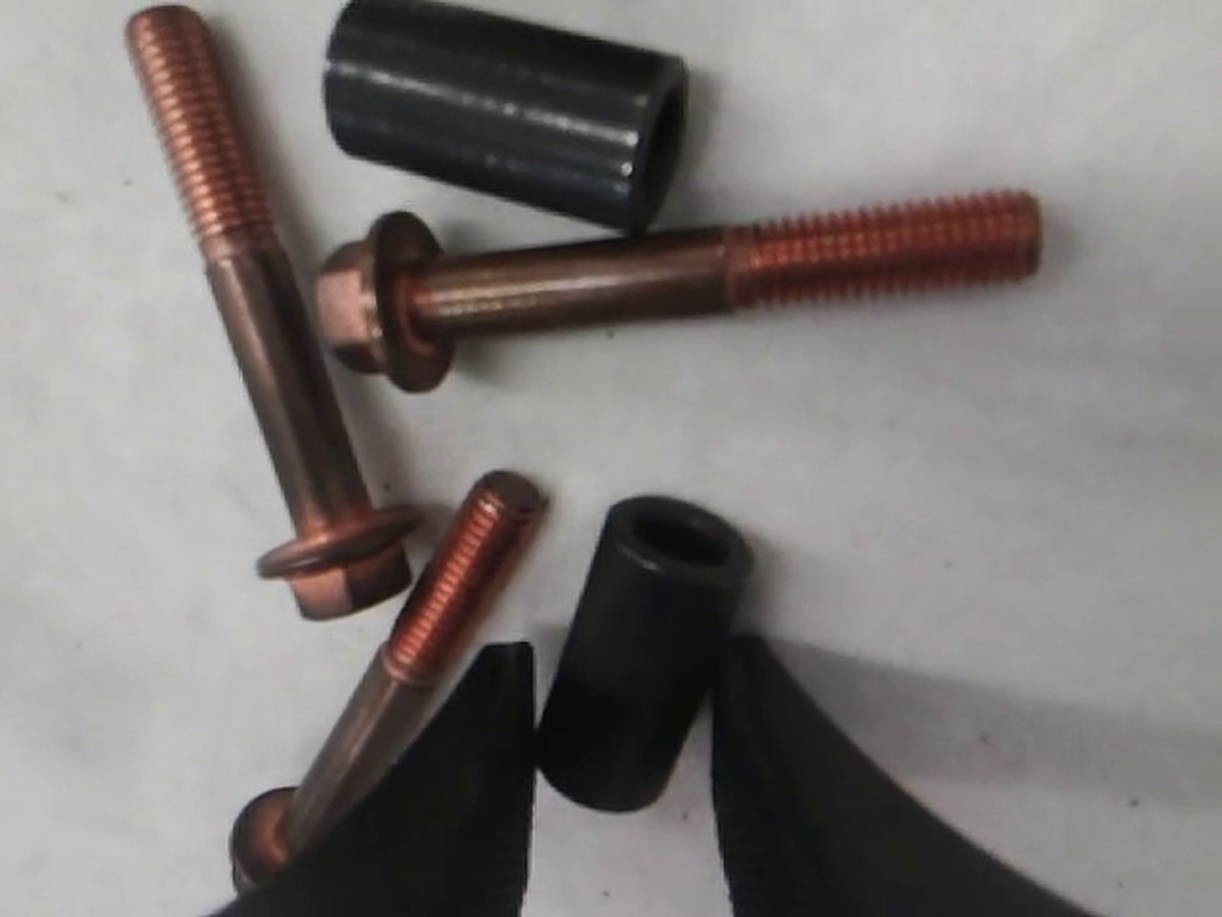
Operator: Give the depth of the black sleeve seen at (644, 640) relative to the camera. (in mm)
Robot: The camera is 102 millimetres from the black sleeve seen at (644, 640).
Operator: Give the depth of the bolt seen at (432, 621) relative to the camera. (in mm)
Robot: The camera is 115 millimetres from the bolt seen at (432, 621).
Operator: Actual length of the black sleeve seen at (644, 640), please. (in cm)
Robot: I'd guess 3.6 centimetres.
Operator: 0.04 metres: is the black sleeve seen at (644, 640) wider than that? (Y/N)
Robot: N
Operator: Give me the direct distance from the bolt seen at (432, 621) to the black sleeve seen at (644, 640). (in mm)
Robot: I get 28 millimetres.
